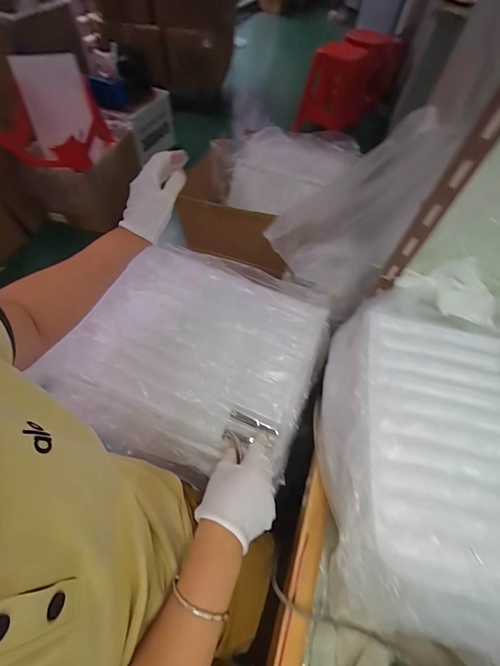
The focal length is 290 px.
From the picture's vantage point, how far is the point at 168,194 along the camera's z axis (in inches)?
15.91

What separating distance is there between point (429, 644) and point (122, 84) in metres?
2.079

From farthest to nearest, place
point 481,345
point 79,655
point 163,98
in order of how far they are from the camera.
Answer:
point 163,98, point 481,345, point 79,655

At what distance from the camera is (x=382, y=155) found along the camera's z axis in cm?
38.9

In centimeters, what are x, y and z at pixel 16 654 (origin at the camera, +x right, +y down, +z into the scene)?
(-12.0, 16.5, 15.1)

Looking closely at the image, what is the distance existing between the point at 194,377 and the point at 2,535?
347 millimetres

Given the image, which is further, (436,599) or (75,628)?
(436,599)

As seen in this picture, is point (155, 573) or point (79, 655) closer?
point (79, 655)

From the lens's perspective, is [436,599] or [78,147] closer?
[436,599]

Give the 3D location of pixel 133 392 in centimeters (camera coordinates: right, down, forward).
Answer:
(-19.1, 9.8, 48.5)

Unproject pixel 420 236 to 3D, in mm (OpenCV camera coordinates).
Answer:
(220, -124, 379)

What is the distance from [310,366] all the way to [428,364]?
190 mm

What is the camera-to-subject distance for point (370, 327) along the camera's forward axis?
41.2cm

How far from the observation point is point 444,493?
12.45 inches

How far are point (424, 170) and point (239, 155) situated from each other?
64.3 cm

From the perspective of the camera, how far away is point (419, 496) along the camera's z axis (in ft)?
1.022

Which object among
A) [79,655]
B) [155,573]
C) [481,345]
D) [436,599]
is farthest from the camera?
[481,345]

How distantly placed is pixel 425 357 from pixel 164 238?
56.8 cm

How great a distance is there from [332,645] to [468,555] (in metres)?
0.179

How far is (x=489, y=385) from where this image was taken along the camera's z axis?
386mm

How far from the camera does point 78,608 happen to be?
19.3cm

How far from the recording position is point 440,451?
340 mm

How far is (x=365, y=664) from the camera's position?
1.030 feet
